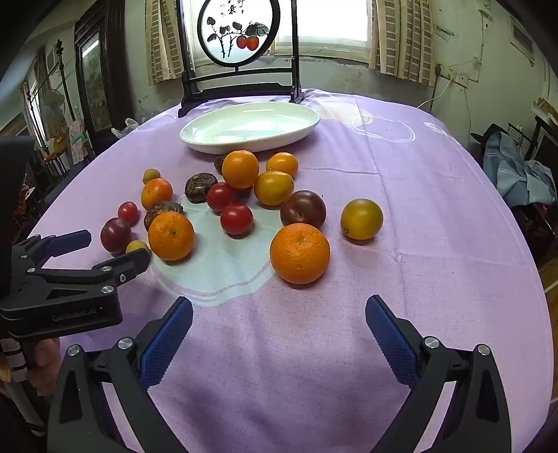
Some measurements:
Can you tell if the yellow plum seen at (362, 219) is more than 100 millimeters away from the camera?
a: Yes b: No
a
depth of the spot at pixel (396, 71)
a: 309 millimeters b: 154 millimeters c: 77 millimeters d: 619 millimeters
d
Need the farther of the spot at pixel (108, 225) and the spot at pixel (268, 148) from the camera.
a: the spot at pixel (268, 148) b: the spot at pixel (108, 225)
a
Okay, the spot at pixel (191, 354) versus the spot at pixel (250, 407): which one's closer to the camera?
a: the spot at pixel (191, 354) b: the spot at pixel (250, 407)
b
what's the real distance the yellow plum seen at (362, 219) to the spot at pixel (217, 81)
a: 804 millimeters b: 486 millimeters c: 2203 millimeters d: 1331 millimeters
d
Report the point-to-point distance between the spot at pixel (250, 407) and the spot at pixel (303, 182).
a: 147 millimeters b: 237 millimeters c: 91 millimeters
b
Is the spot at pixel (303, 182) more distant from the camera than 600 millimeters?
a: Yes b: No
b
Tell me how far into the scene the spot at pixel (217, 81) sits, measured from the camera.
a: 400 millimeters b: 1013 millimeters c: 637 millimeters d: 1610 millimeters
b
